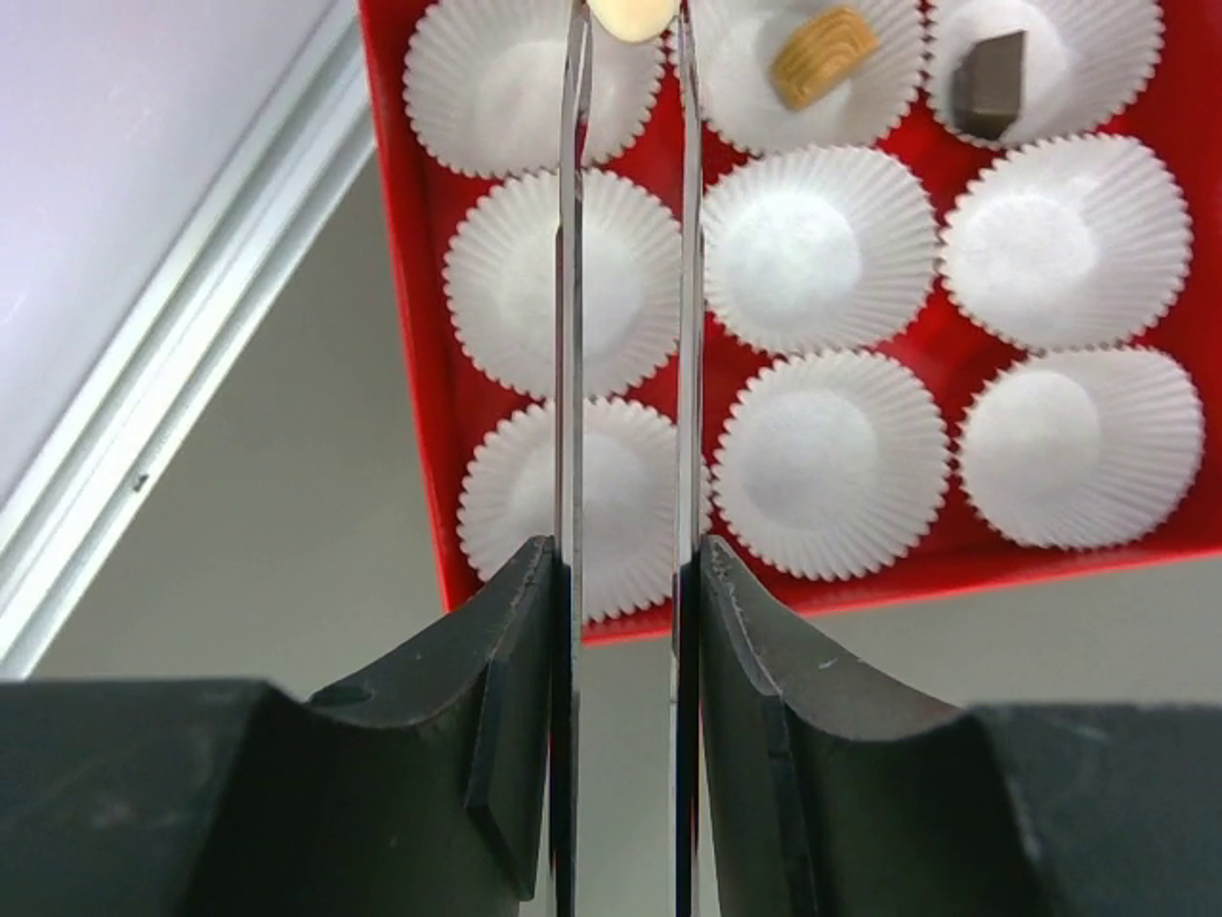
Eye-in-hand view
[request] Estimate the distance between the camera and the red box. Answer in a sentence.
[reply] Its depth is about 26.1 cm.
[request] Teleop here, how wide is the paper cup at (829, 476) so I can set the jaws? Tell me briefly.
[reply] Around 7.4 cm across.
